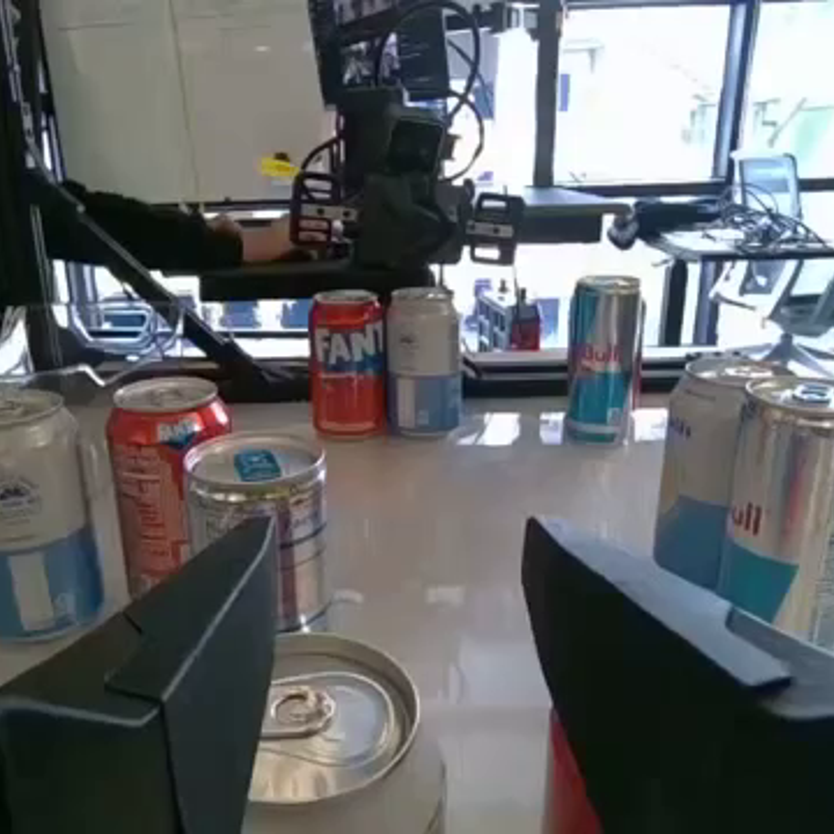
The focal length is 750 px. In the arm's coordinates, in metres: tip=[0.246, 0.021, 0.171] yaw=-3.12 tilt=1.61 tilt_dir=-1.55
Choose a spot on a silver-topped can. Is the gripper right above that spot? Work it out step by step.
Silver-topped can: pixel (258, 471)
Where the gripper would land: below the image
Error right in the image ≈ -0.042 m
Error up in the image ≈ 0.151 m
Image right, in the arm's axes = (cos(yaw), sin(yaw)) = (cos(-3.12), sin(-3.12)) = (-1.000, -0.022)
Image up, in the arm's axes = (-sin(yaw), cos(yaw)) = (0.022, -1.000)
Move = error right × image right + error up × image up = -0.042 × (-1.000, -0.022) + 0.151 × (0.022, -1.000) = (0.045, -0.150) m
New position = tip + move = (0.246, 0.021) + (0.045, -0.150) = (0.291, -0.129) m
Length of the move = √(0.045² + (-0.150)²) = 0.157 m
Lined up (within 0.02 m)? 0.157 ≥ 0.02, so no
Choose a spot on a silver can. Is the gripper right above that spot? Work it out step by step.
Silver can: pixel (814, 418)
Where the gripper would land: below the image
Error right in the image ≈ 0.184 m
Error up in the image ≈ 0.199 m
Image right, in the arm's axes = (cos(yaw), sin(yaw)) = (cos(-3.12), sin(-3.12)) = (-1.000, -0.022)
Image up, in the arm's axes = (-sin(yaw), cos(yaw)) = (0.022, -1.000)
Move = error right × image right + error up × image up = 0.184 × (-1.000, -0.022) + 0.199 × (0.022, -1.000) = (-0.180, -0.203) m
New position = tip + move = (0.246, 0.021) + (-0.180, -0.203) = (0.066, -0.182) m
Length of the move = √((-0.180)² + (-0.203)²) = 0.271 m
Lined up (within 0.02 m)? 0.271 ≥ 0.02, so no
